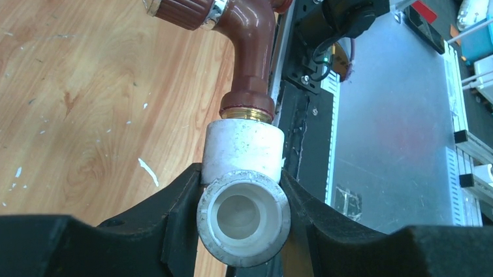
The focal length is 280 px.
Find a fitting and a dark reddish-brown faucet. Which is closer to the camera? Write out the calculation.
Fitting: pixel (243, 215), depth ≈ 10.4 cm
Dark reddish-brown faucet: pixel (218, 4), depth ≈ 12.4 cm
Compare the depths: 10.4 < 12.4
Closer to the camera: fitting
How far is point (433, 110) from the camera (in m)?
0.644
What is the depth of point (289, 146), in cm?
39.1
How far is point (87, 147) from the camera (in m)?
0.263
